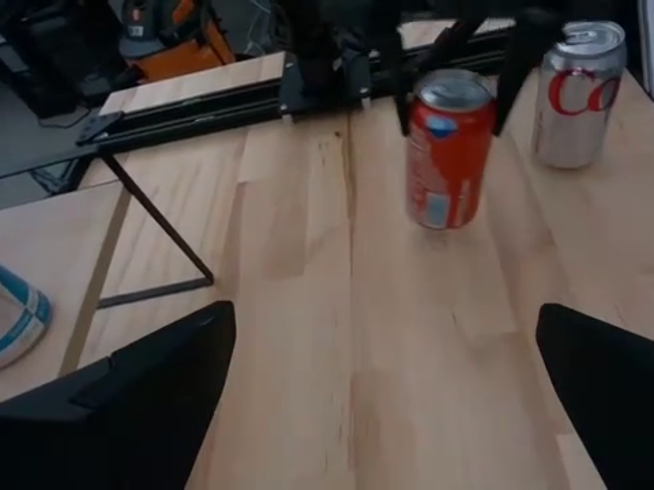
Of pixel 334,153 and pixel 185,119, the more distant from the viewpoint is pixel 185,119.
Pixel 61,234 and pixel 626,161 differ in depth, and the closer of them is pixel 61,234.
As far as I can tell, pixel 254,291 is 433mm from the camera.
Of pixel 457,158 and pixel 590,129, the one nearer the lens is pixel 457,158.
